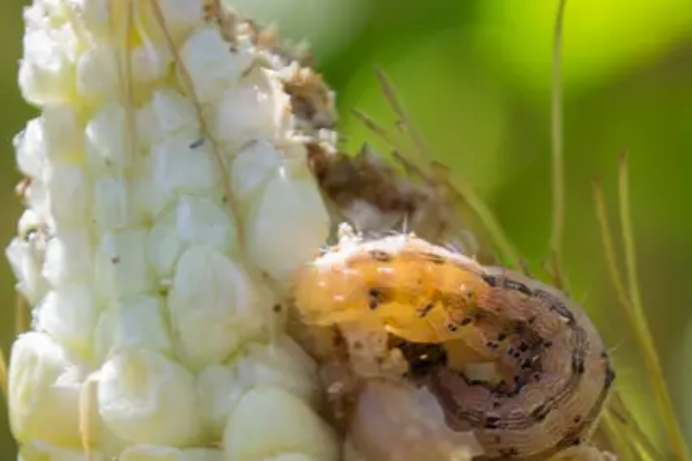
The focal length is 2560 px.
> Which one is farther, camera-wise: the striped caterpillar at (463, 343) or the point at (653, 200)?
That would be the point at (653, 200).
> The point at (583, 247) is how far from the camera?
0.44 metres or so.
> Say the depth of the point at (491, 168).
Estimated at 0.41 metres.
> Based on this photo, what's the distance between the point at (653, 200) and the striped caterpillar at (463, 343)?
Estimated: 0.30 metres.
